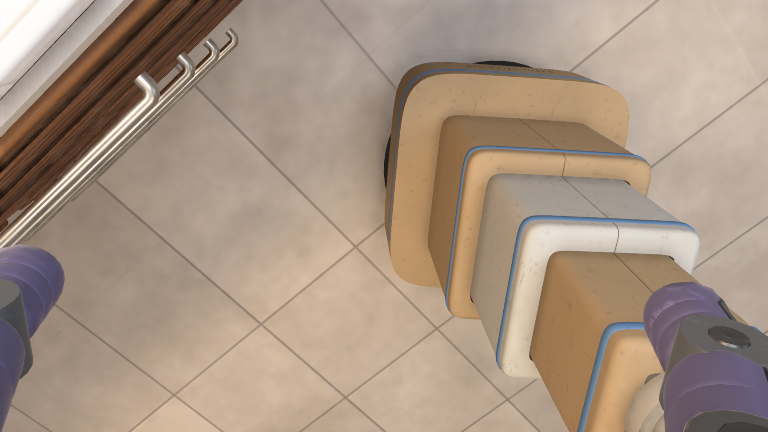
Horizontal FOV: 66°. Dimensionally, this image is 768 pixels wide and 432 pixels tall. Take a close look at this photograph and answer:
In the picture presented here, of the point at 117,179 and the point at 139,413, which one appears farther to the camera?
the point at 139,413

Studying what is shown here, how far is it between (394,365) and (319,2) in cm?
101.6

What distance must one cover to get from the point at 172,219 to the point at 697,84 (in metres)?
1.36

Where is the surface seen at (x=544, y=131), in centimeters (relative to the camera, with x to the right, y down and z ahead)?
(31.7, -16.7, 115.9)

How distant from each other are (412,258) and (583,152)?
1.612ft

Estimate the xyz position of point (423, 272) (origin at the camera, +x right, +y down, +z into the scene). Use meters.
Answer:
(0.093, 0.133, 1.382)

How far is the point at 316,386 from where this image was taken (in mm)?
1727

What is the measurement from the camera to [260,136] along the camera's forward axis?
1.43 m

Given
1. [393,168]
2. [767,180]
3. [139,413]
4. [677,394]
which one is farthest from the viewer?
[139,413]

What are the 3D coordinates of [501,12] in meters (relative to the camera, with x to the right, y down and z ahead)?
(0.273, -0.472, 1.363)

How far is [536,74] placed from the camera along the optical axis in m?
1.28

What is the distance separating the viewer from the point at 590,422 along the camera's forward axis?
0.67m

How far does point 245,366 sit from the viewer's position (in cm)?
168.2

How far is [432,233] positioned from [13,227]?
0.83m

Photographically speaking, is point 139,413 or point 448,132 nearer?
point 448,132

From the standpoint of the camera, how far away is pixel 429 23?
4.465 ft

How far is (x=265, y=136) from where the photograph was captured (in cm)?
143.3

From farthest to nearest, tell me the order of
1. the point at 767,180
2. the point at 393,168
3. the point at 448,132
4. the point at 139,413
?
1. the point at 139,413
2. the point at 767,180
3. the point at 393,168
4. the point at 448,132

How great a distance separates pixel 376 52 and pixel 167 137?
54.2cm

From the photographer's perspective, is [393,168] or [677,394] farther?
[393,168]

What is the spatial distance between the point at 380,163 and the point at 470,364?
2.234 feet

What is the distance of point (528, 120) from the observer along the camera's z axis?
4.088 feet

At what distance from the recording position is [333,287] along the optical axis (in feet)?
5.27
